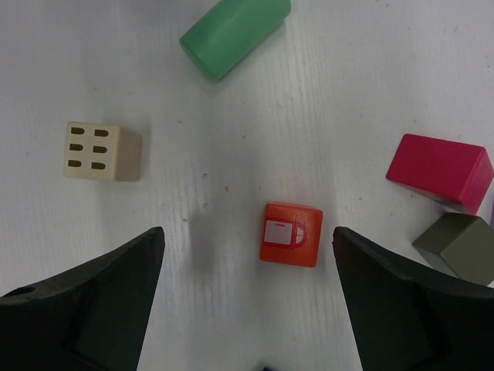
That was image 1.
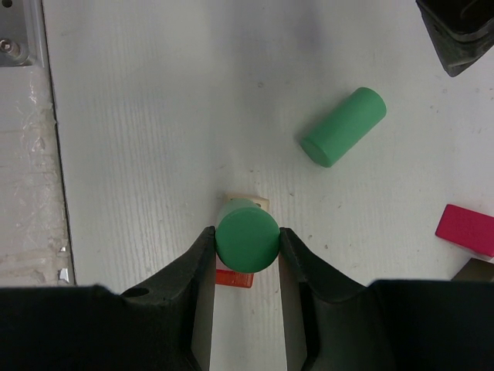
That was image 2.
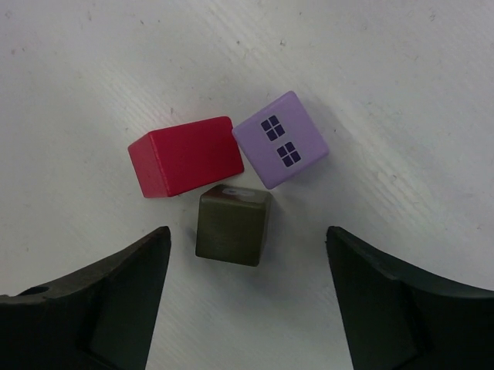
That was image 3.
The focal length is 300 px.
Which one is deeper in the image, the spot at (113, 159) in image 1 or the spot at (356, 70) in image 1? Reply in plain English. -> Of the spot at (356, 70) in image 1 and the spot at (113, 159) in image 1, the one farther from the camera is the spot at (356, 70) in image 1.
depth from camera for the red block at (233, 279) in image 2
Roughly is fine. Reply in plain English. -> The image puts the red block at (233, 279) in image 2 at a depth of 199mm.
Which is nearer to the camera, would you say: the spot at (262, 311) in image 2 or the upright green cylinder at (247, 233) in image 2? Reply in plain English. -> Of the spot at (262, 311) in image 2 and the upright green cylinder at (247, 233) in image 2, the camera is closer to the upright green cylinder at (247, 233) in image 2.
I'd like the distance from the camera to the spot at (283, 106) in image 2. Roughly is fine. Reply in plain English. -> The scene depth at the spot at (283, 106) in image 2 is 230mm.
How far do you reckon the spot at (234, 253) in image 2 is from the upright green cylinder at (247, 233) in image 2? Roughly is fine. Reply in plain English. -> The distance from the spot at (234, 253) in image 2 to the upright green cylinder at (247, 233) in image 2 is 11mm.
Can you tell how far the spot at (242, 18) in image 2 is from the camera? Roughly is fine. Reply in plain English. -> The camera is separated from the spot at (242, 18) in image 2 by 224mm.
